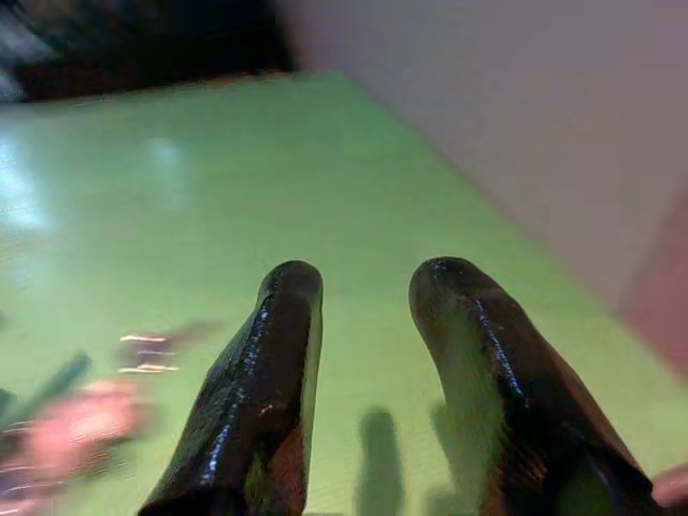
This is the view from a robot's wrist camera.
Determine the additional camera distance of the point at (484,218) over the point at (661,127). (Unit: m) That's about 0.133 meters.
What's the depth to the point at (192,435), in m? That's 0.057 meters.
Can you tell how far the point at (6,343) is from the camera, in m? The point at (6,343) sits about 0.277 meters away.
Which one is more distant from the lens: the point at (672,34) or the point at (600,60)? the point at (600,60)
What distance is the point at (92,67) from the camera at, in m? 0.882 meters from the camera.
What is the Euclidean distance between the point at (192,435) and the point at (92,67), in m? Around 1.047 meters, point to point.
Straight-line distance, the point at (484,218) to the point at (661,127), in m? It comes to 0.160 meters.
